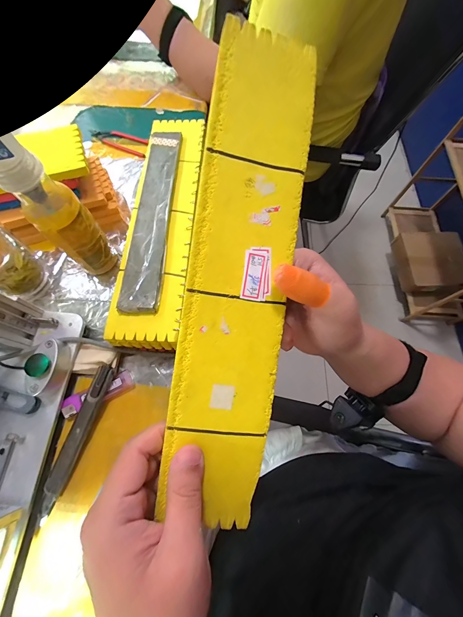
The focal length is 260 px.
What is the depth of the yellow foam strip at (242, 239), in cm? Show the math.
Opposite edges: (272, 35), (204, 518)
Actual span ≈ 34.3 cm
Apparent span = √((272 − 204)² + (518 − 35)²) = 488 px
Depth = focal length × actual span / apparent span = 260 × 34.3 / 488 = 18.3 cm
